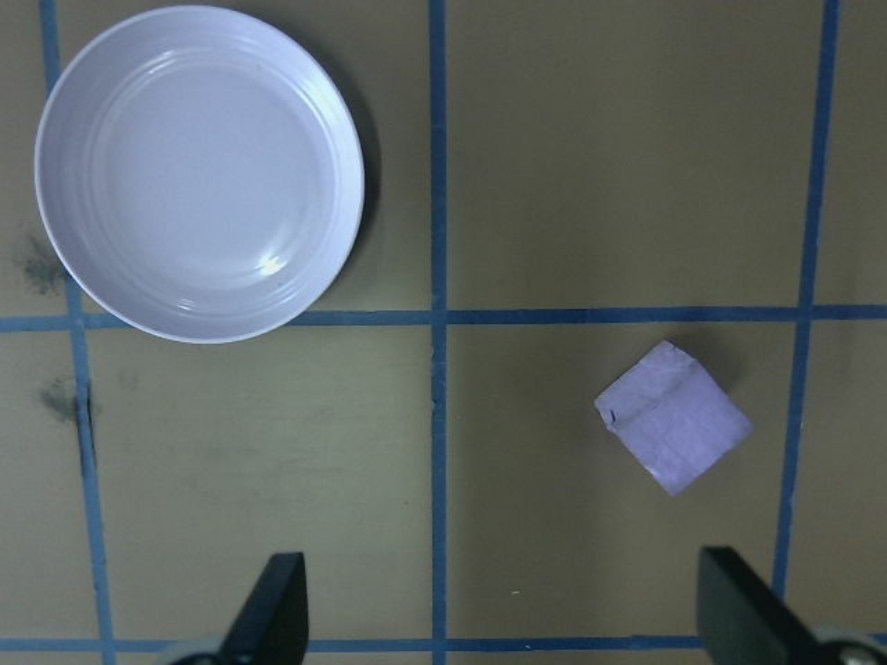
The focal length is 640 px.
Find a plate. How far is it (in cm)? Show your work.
Pixel: (198, 162)
Opposite edges: (35, 175), (362, 175)
Size in pixels = 362 - 35 = 327 px
True size ~ 19.6 cm
Depth = focal length * true size / size in pixels = 640 * 19.6 / 327 = 38.4 cm
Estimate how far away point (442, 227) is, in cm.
41.1
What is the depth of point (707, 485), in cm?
43.8
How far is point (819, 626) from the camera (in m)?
0.45
